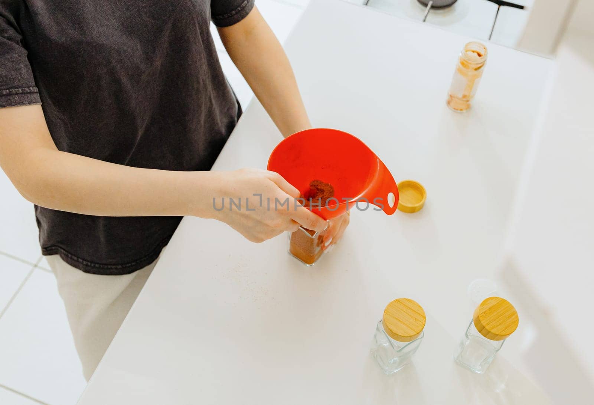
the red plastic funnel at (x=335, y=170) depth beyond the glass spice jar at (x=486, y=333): 12.4 cm
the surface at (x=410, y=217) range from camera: 85.8 cm
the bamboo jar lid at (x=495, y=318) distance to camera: 68.2 cm
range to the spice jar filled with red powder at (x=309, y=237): 77.2 cm
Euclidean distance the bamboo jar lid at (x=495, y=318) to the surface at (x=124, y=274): 52.0 cm
